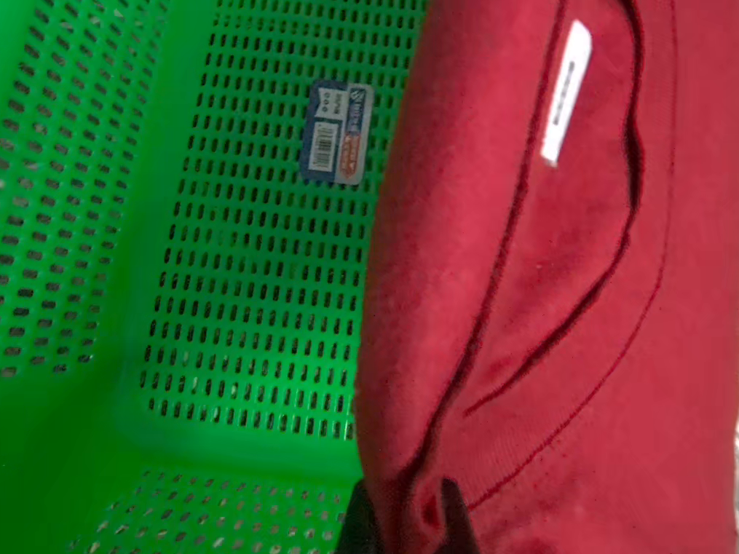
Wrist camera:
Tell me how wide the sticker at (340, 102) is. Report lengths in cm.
Maybe 3.5 centimetres.
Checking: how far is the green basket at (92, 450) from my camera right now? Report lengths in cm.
Somewhere near 21.5 centimetres.
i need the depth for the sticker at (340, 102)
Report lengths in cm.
Looks like 26.6 centimetres.
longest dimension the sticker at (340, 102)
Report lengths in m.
It's about 0.052 metres long.
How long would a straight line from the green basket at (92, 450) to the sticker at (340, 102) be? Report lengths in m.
That's roughly 0.192 metres.
